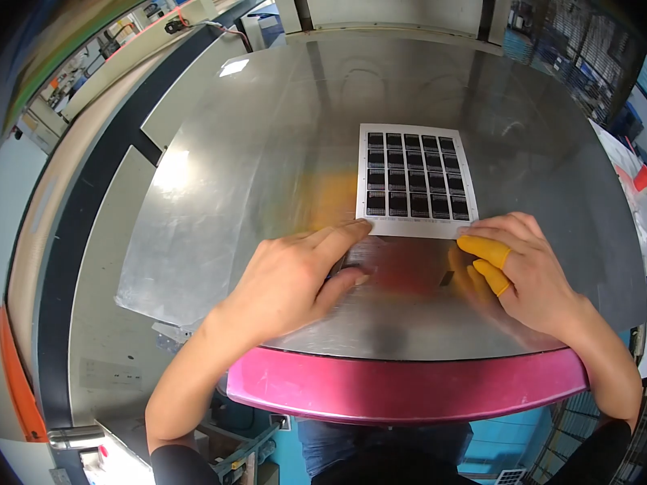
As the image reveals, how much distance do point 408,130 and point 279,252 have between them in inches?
10.23

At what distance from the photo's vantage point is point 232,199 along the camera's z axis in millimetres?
321

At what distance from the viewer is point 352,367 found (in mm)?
219

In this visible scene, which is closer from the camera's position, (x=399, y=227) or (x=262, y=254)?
(x=262, y=254)

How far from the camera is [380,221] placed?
10.74 inches

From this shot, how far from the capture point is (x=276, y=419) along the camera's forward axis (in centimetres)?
90.8

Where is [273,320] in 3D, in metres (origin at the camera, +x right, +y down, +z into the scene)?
(-0.042, 0.066, 0.199)

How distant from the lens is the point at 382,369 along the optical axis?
0.704 ft

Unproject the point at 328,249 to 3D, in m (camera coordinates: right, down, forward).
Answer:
(0.004, 0.006, 0.203)

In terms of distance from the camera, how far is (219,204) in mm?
323

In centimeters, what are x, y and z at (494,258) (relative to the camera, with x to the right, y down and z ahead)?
(15.6, 1.3, 18.7)

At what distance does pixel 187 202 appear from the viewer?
338 millimetres

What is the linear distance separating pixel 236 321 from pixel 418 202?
0.764 feet

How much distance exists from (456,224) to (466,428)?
18.58 inches

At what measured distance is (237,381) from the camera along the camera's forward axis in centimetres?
22.9

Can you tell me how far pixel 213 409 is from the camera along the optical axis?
0.971 metres

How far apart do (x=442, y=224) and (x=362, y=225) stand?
0.337 feet

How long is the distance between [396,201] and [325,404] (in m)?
0.236

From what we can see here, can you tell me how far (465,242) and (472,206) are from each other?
2.66 inches
